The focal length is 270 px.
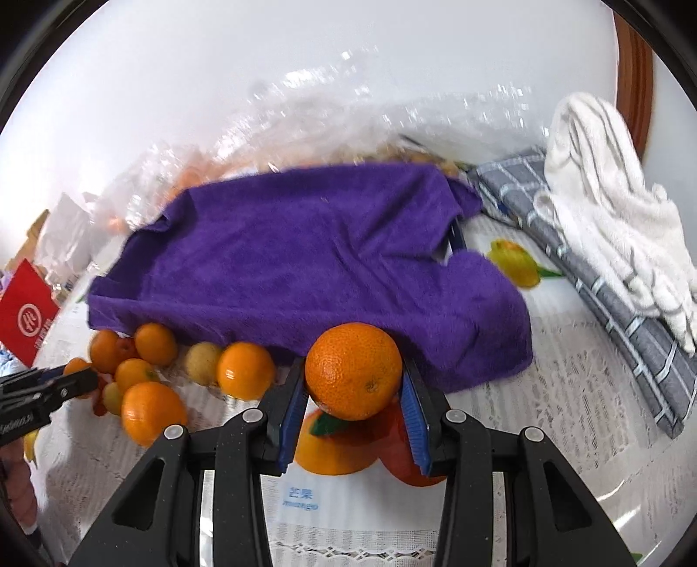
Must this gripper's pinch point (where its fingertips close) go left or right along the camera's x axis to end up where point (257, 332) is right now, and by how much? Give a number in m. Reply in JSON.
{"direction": "left", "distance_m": 0.054}

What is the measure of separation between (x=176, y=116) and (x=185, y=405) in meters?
0.46

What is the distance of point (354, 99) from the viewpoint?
26.6 centimetres

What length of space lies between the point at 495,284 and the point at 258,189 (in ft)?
0.90

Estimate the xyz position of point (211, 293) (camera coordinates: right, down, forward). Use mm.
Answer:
(-117, -2, 198)

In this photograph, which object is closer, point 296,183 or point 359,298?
point 359,298

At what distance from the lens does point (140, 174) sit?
0.29 metres

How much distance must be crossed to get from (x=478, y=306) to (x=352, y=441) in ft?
0.30

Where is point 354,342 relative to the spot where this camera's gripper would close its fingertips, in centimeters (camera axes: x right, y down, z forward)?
(-0.1, -1.9, -2.7)

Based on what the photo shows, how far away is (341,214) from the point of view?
249mm

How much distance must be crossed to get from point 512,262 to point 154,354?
282mm

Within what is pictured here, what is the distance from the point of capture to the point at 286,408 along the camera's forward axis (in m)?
0.08

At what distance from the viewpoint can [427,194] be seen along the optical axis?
23.2cm

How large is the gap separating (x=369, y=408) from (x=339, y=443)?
4.1cm

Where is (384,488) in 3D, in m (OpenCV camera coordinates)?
(0.014, 0.090, 0.102)

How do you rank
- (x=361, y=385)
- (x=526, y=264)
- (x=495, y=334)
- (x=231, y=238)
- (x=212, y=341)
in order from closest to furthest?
1. (x=361, y=385)
2. (x=495, y=334)
3. (x=212, y=341)
4. (x=526, y=264)
5. (x=231, y=238)

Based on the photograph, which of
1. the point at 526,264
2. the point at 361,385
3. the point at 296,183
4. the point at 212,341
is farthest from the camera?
the point at 296,183

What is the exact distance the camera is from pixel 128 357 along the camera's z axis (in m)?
0.15

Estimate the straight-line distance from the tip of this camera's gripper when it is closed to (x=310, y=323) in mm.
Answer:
32

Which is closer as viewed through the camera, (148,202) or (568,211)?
(568,211)

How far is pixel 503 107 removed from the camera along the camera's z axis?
0.660ft

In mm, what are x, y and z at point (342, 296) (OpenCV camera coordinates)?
(-8, 1, 180)

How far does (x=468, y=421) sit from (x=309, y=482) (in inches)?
3.36

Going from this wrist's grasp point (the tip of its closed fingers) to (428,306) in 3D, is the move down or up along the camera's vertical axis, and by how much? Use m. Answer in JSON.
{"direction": "up", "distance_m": 0.030}

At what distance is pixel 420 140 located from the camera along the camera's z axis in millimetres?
283

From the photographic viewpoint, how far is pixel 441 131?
0.763ft
